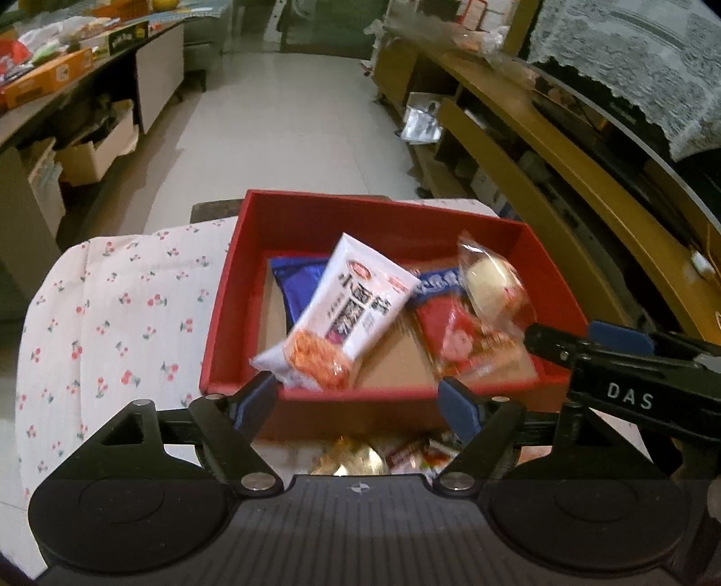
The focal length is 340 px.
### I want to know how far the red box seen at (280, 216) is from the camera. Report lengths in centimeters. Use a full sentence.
The red box seen at (280, 216) has a depth from the camera of 28.8 cm.

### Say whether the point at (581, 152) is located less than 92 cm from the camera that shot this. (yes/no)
Yes.

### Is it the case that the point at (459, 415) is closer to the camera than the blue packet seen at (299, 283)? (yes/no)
Yes.

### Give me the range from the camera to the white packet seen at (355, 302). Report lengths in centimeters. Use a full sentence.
The distance from the camera to the white packet seen at (355, 302) is 24.7 cm.

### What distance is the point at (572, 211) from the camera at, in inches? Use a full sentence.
From the viewpoint of this photo, the point at (572, 211) is 17.2 in away.

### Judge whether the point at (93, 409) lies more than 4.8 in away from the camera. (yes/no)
Yes.

